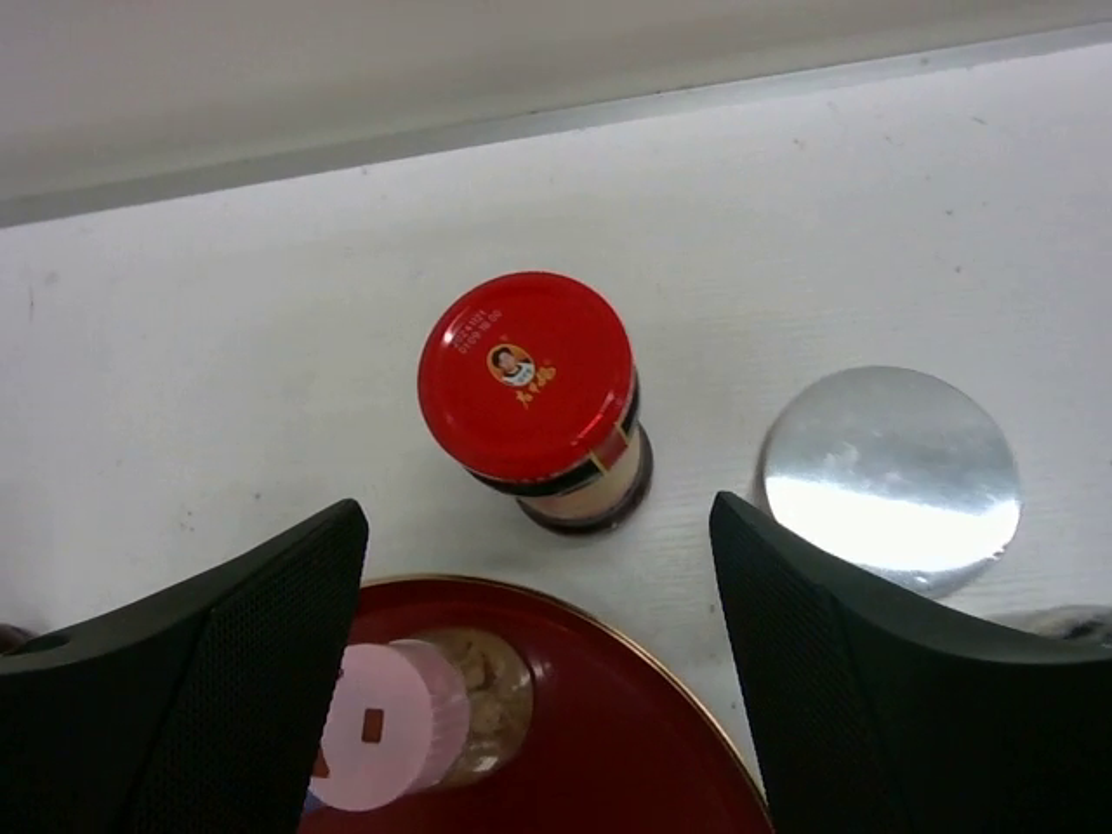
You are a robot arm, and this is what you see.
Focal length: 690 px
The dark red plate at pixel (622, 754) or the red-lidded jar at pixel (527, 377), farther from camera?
The dark red plate
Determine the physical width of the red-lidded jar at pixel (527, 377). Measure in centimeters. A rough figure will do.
6 centimeters
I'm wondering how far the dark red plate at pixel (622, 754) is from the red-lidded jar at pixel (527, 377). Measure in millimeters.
178 millimeters
